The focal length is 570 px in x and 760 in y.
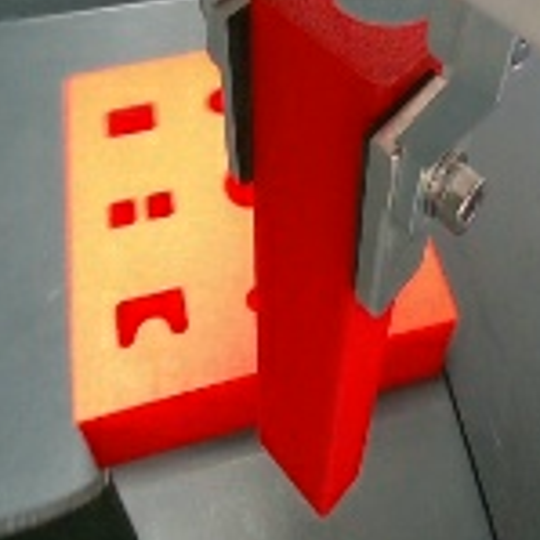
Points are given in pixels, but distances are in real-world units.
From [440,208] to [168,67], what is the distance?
14.57 inches

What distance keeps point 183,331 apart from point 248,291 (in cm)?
4.4

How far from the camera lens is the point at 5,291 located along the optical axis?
413 mm

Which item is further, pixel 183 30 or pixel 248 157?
pixel 183 30

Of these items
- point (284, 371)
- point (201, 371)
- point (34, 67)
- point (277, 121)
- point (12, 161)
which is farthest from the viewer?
point (34, 67)

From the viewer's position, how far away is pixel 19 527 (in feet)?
0.898

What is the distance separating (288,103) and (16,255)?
1.139 ft

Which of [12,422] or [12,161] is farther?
[12,161]

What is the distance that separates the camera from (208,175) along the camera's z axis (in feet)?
1.302

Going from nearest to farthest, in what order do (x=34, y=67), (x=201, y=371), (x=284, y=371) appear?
(x=284, y=371) < (x=201, y=371) < (x=34, y=67)

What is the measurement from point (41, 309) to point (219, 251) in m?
0.139

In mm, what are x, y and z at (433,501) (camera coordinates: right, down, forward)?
(100, 107, 336)

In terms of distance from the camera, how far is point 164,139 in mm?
414

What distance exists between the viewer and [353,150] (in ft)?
0.430

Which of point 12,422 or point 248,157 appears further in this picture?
point 12,422

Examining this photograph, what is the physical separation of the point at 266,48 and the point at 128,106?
0.312 meters

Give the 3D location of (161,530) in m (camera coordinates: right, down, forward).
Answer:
(-0.064, 0.116, 0.330)

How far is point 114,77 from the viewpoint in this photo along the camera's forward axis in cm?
44.6

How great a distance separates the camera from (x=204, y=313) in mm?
342

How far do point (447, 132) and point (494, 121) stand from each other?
1.008 feet

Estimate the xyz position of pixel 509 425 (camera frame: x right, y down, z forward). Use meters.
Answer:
(0.143, 0.070, 0.328)

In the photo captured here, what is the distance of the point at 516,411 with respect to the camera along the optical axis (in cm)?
32.7

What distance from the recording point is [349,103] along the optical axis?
12.7 centimetres
